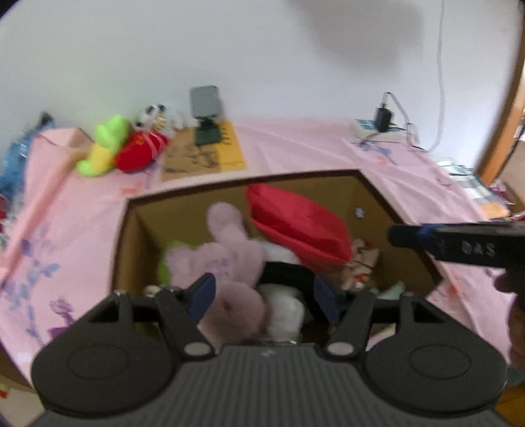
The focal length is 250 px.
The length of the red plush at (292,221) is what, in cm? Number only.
14.0
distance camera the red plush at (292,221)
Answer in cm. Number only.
26.6
